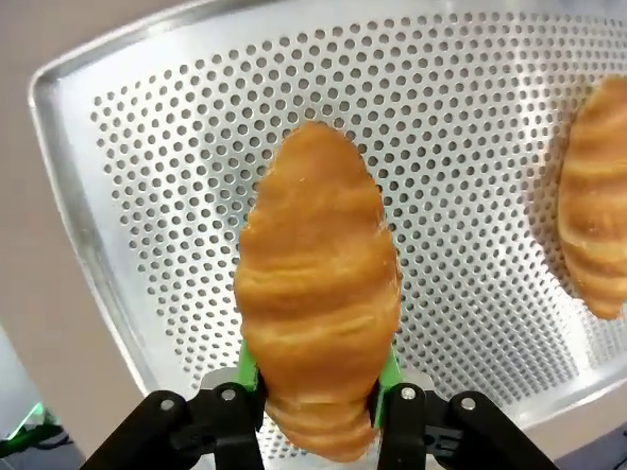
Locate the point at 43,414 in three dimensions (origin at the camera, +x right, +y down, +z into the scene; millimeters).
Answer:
(-366, 242, 390)

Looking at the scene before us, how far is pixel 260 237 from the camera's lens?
11.2 centimetres

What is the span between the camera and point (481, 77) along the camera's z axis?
0.546ft

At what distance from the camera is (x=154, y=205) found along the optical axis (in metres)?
0.183

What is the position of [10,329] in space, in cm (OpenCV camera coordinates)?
(-21.8, 6.8, 21.0)

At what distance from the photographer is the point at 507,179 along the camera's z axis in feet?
0.609

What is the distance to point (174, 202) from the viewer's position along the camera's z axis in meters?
0.183

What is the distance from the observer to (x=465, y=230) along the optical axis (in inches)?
7.62

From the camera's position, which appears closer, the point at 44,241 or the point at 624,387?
the point at 44,241

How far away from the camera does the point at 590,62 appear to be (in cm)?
16.2

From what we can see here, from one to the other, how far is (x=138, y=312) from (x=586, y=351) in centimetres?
31.1

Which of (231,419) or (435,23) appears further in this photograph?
(435,23)

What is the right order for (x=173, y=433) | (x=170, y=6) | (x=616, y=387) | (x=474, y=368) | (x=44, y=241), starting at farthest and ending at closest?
(x=616, y=387) → (x=474, y=368) → (x=44, y=241) → (x=170, y=6) → (x=173, y=433)

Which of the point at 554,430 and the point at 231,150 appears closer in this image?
the point at 231,150

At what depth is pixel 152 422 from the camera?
86mm

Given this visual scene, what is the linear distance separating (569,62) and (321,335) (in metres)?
0.192

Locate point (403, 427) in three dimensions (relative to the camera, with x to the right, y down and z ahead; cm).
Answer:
(2.3, 4.9, 8.8)

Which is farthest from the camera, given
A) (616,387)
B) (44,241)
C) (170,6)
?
(616,387)

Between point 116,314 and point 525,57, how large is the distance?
263mm

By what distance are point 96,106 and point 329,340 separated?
6.23 inches

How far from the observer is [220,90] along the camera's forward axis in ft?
0.548

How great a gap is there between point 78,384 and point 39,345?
3.9 cm

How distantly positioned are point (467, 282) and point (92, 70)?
22.8 cm
